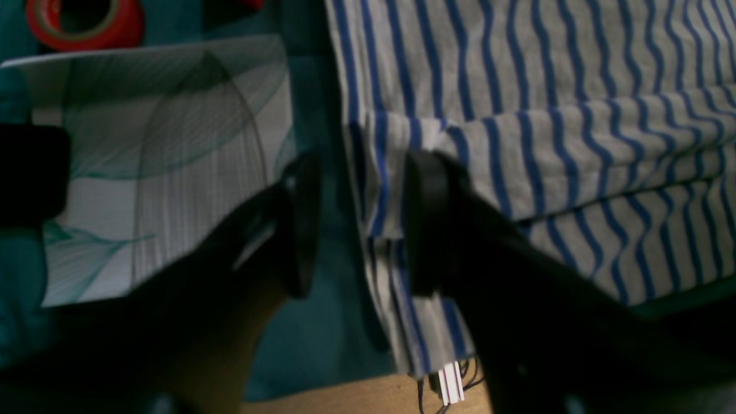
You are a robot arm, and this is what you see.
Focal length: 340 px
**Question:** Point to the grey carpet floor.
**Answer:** Not in this picture

